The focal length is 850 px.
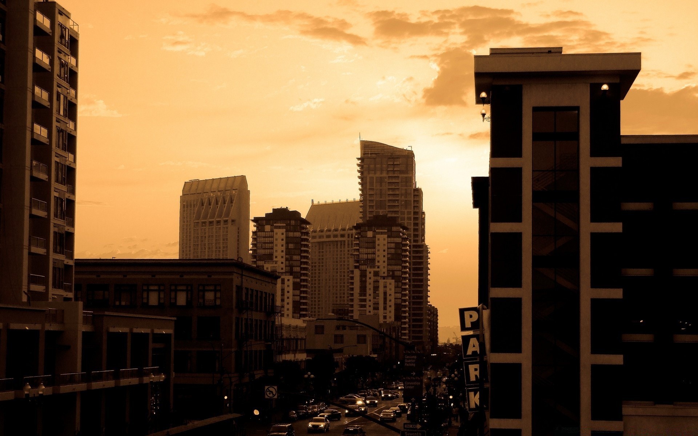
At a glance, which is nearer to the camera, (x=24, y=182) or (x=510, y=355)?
(x=510, y=355)

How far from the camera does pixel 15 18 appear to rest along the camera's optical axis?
7681cm

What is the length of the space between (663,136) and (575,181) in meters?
5.20

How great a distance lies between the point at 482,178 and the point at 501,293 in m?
24.2

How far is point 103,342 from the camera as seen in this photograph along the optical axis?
234 feet

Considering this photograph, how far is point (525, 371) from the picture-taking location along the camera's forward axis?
4016cm

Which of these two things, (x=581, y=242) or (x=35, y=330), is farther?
(x=35, y=330)

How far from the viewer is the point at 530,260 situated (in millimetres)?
40781

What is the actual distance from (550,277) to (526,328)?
2792 mm

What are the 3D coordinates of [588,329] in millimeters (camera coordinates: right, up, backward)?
(11316, -5259, -40000)

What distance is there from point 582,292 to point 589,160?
6317mm

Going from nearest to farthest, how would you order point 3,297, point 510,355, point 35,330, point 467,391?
point 510,355 → point 467,391 → point 35,330 → point 3,297

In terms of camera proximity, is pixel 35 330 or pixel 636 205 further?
pixel 35 330

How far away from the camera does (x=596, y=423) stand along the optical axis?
39.5 m

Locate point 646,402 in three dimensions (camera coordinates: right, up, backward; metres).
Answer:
(14.22, -8.80, -40.50)

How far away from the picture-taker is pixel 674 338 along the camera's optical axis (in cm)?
4094

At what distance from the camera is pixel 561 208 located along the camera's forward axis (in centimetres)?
4138

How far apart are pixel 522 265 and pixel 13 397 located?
34.1 meters

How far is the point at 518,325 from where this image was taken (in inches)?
1597

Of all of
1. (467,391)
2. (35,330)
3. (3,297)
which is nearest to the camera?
(467,391)

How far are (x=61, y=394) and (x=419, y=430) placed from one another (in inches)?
1247

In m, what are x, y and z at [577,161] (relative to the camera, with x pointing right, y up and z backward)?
(11.10, 2.76, -41.16)

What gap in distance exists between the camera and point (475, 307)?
4947 cm
